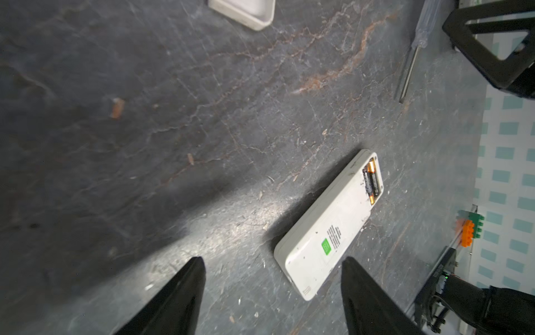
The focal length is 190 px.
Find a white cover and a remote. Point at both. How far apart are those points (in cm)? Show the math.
White cover: pixel (246, 11), depth: about 10.8 cm
Remote: pixel (326, 229), depth: about 15.4 cm
Difference in the image plane: about 14.6 cm
Depth difference = 15.4 - 10.8 = 4.6 cm
Straight-line distance = sqrt(difference in the image plane^2 + depth difference^2) = sqrt(14.6^2 + 4.6^2) = 15.3 cm
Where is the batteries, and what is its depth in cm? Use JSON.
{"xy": [372, 183], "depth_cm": 19.2}
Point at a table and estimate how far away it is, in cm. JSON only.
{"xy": [116, 203], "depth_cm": 9.1}
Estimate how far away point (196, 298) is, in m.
0.086
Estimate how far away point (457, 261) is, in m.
0.493
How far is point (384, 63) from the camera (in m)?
0.202
